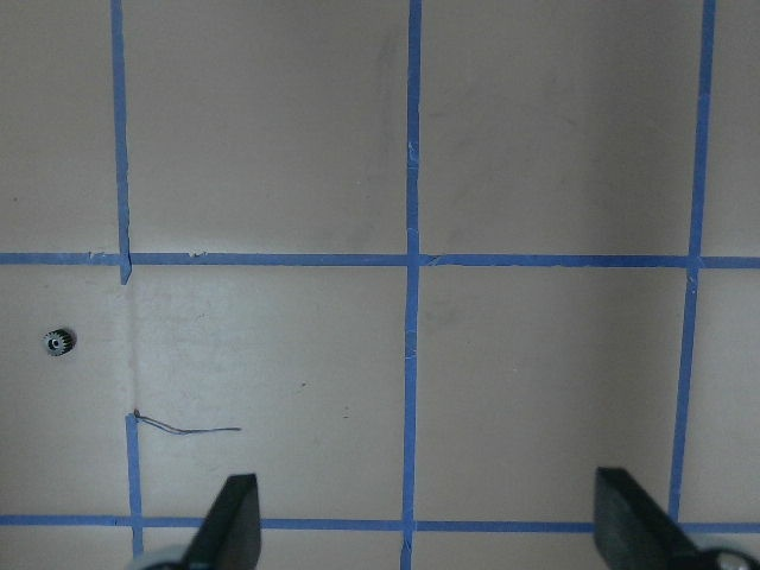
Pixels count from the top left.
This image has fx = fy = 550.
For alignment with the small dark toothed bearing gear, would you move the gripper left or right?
left

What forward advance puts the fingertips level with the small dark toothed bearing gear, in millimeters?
312

